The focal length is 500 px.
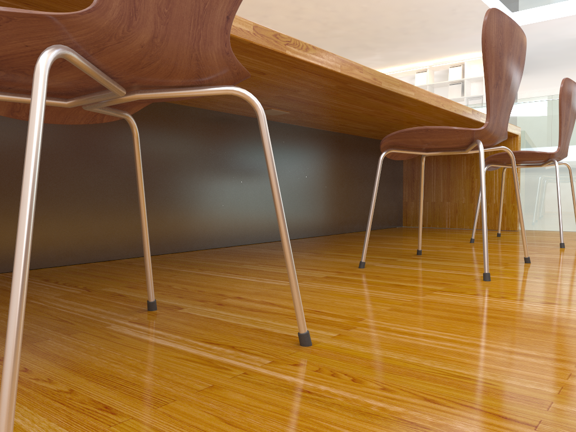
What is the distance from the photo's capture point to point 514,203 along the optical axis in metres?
2.93

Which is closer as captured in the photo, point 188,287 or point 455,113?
point 188,287

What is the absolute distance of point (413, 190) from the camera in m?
3.32

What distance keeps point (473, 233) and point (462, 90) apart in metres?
7.94

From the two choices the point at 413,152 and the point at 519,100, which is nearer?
the point at 413,152

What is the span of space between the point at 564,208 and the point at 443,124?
3.44 feet

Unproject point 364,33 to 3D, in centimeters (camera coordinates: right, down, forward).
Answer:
(123, -295, 806)

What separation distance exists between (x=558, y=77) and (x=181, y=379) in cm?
1235

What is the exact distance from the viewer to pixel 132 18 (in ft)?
1.72

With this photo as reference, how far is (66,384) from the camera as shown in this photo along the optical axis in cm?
57

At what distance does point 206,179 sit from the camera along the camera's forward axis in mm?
1989

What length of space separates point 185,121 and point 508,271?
1237 millimetres

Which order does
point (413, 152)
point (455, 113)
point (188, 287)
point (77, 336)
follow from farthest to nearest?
point (455, 113)
point (413, 152)
point (188, 287)
point (77, 336)

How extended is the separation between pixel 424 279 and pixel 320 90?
72 cm

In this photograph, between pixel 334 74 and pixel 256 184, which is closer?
pixel 334 74

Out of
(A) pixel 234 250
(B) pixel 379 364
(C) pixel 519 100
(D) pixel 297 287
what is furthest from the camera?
(C) pixel 519 100

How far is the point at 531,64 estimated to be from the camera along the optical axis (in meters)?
9.74

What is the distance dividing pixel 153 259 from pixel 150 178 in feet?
0.96

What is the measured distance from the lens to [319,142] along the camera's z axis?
8.50 feet

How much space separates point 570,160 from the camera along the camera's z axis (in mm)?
2860

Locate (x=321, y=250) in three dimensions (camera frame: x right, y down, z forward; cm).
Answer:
(13, 14, 195)

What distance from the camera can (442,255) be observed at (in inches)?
69.6

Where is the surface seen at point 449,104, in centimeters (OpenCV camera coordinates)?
(66, -46, 205)
